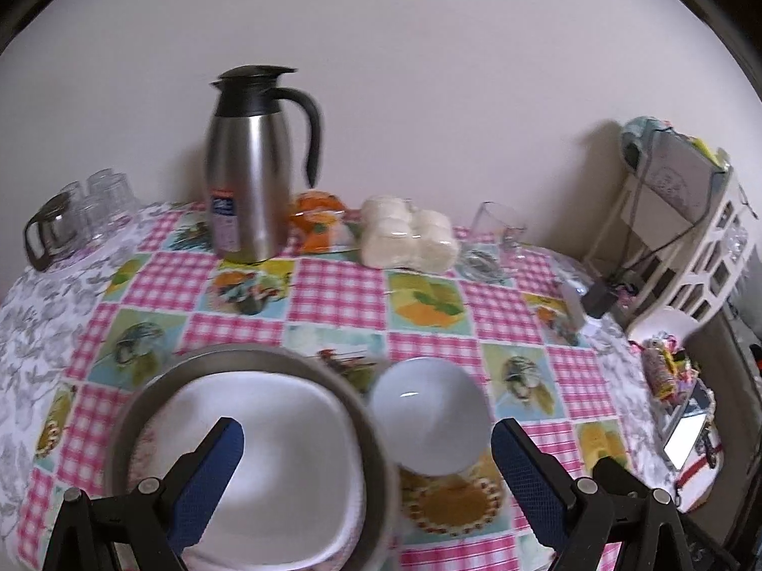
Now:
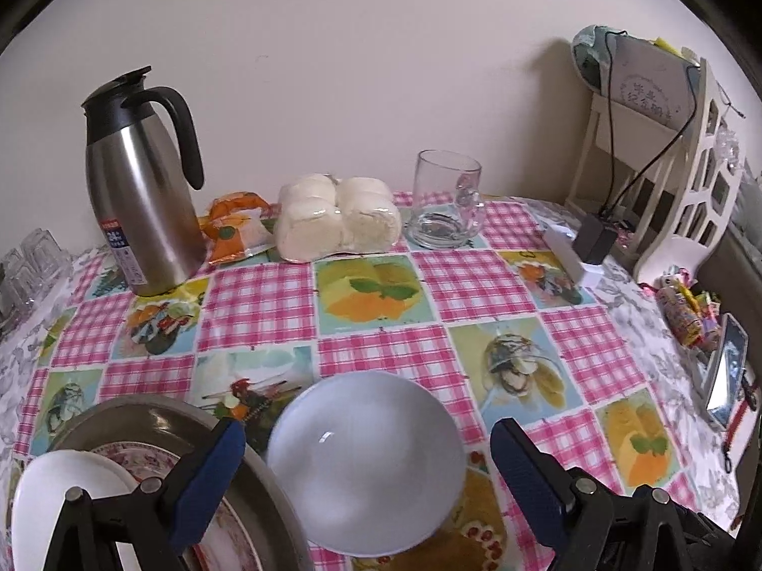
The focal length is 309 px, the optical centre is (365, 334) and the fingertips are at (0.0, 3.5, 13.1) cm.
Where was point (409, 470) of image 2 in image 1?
[451, 434]
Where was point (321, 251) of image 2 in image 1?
[392, 263]
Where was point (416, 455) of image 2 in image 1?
[457, 425]
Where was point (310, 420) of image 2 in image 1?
[396, 384]
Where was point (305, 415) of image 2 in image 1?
[394, 379]
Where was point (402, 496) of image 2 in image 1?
[444, 450]
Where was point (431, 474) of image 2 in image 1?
[465, 440]
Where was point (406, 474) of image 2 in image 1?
[448, 436]
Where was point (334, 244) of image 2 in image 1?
[404, 260]
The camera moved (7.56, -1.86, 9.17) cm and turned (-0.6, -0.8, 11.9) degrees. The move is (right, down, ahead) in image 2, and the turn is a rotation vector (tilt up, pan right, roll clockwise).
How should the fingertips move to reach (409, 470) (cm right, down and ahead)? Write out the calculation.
Same point in image 1: (451, 434)
Lens distortion: too large to triangulate
Depth by eye ≈ 19.5 cm
Right of the camera ≈ 3.0 cm
Down from the camera ≈ 9.2 cm
Offset = (right, down, depth) − fingertips = (3.0, 9.2, 19.5) − (0.0, 3.5, 13.1) = (3.0, 5.7, 6.4) cm
Between the fingers? no
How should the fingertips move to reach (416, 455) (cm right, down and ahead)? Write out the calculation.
Same point in image 1: (457, 425)
Lens distortion: too large to triangulate
Depth by eye ≈ 19.6 cm
Right of the camera ≈ 3.4 cm
Down from the camera ≈ 8.2 cm
Offset = (right, down, depth) − fingertips = (3.4, 8.2, 19.6) − (0.0, 3.5, 13.1) = (3.4, 4.7, 6.5) cm
Between the fingers? no
